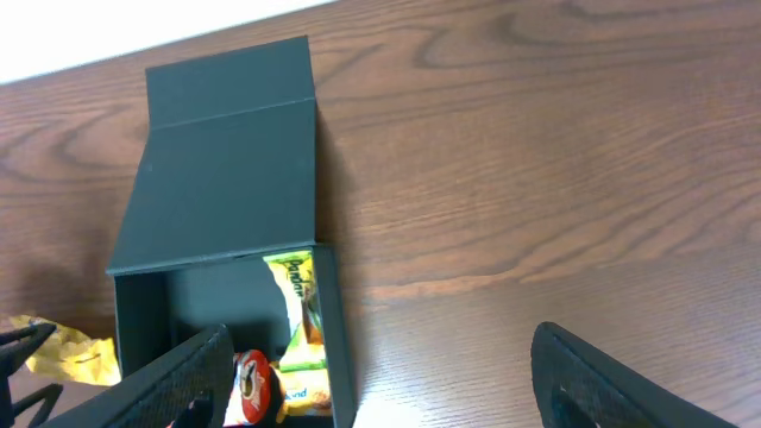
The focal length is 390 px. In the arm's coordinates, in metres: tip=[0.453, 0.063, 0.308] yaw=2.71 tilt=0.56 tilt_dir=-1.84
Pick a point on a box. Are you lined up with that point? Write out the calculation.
Box: at (220, 208)
Spot straight below the gripper: (409, 281)
Gap right in the image ≈ -0.181 m
Gap up in the image ≈ 0.071 m
Image right, in the arm's axes = (cos(yaw), sin(yaw)) = (cos(2.71), sin(2.71)) = (-0.908, 0.418)
Image up, in the arm's axes = (-sin(yaw), cos(yaw)) = (-0.418, -0.908)
Move = gap right × image right + gap up × image up = -0.181 × (-0.908, 0.418) + 0.071 × (-0.418, -0.908) = (0.135, -0.140) m
Goal = tip + move = (0.453, 0.063) + (0.135, -0.140) = (0.588, -0.077) m
Length of the move = √(0.135² + (-0.140)²) = 0.194 m
Lined up (within 0.02 m)? 0.194 ≥ 0.02, so no
